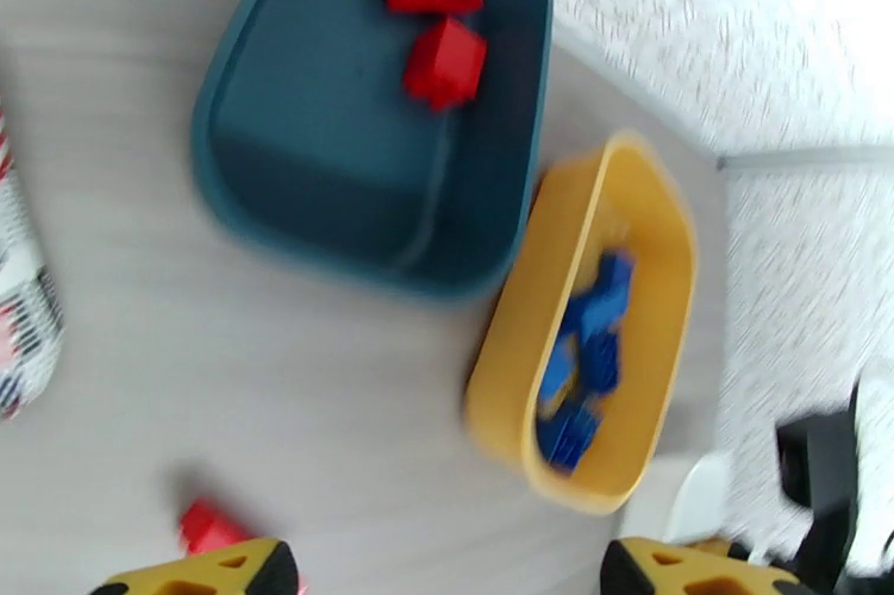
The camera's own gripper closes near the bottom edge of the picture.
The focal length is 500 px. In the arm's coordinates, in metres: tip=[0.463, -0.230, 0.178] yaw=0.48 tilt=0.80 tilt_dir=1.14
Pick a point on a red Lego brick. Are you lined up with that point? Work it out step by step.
Red Lego brick: at (445, 62)
Where the gripper would land if it went straight down: (213, 434)
Offset right in the image ≈ 0.107 m
Offset up in the image ≈ 0.198 m
Image right, in the arm's axes = (cos(yaw), sin(yaw)) = (cos(0.48), sin(0.48)) = (0.887, 0.462)
Image up, in the arm's axes = (-sin(yaw), cos(yaw)) = (-0.462, 0.887)
Move = offset right * image right + offset up * image up = 0.107 * (0.887, 0.462) + 0.198 * (-0.462, 0.887) = (0.003, 0.225) m
Goal = tip + move = (0.463, -0.230) + (0.003, 0.225) = (0.466, -0.005) m
Length of the move = sqrt(0.003^2 + 0.225^2) = 0.225 m
Lined up (within 0.02 m)? 0.225 >= 0.02, so no
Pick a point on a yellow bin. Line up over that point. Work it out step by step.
Yellow bin: at (614, 198)
Where the gripper would land if it went straight down: (213, 434)
Offset right in the image ≈ 0.290 m
Offset up in the image ≈ 0.154 m
Image right, in the arm's axes = (cos(yaw), sin(yaw)) = (cos(0.48), sin(0.48)) = (0.887, 0.462)
Image up, in the arm's axes = (-sin(yaw), cos(yaw)) = (-0.462, 0.887)
Move = offset right * image right + offset up * image up = 0.290 * (0.887, 0.462) + 0.154 * (-0.462, 0.887) = (0.186, 0.271) m
Goal = tip + move = (0.463, -0.230) + (0.186, 0.271) = (0.649, 0.041) m
Length of the move = sqrt(0.186^2 + 0.271^2) = 0.329 m
Lined up before the move (within 0.02 m)? 0.329 >= 0.02, so no
